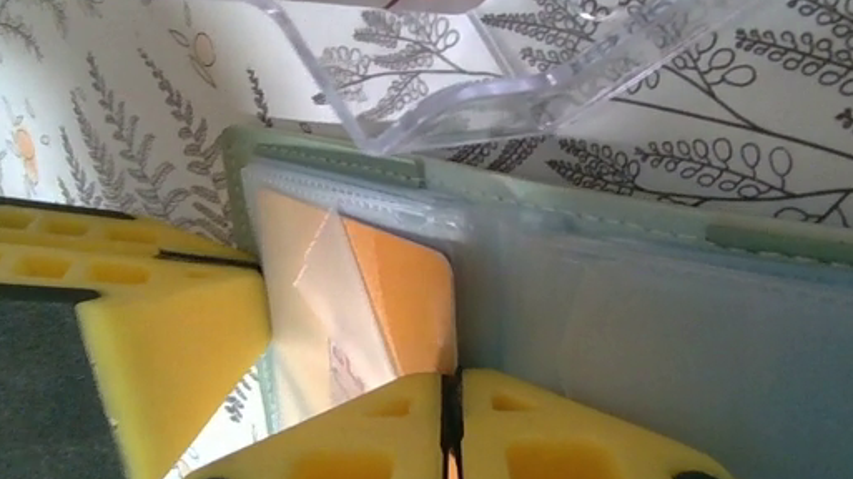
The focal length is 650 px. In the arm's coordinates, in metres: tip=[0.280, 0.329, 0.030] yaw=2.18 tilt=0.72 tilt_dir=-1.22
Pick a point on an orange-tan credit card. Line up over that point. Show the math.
Orange-tan credit card: pixel (409, 296)
Where the gripper would land: (488, 371)
Offset right in the image ≈ -0.013 m
Offset up in the image ≈ 0.010 m
Image right, in the arm's axes = (cos(yaw), sin(yaw)) = (cos(2.18), sin(2.18)) = (-0.572, 0.820)
Image up, in the arm's axes = (-sin(yaw), cos(yaw)) = (-0.820, -0.572)
Move = offset right × image right + offset up × image up = -0.013 × (-0.572, 0.820) + 0.010 × (-0.820, -0.572) = (-0.001, -0.016) m
New position = tip + move = (0.280, 0.329) + (-0.001, -0.016) = (0.279, 0.313) m
Length of the move = √((-0.001)² + (-0.016)²) = 0.016 m
Lined up before moving (within 0.02 m)? 0.016 < 0.02, so yes
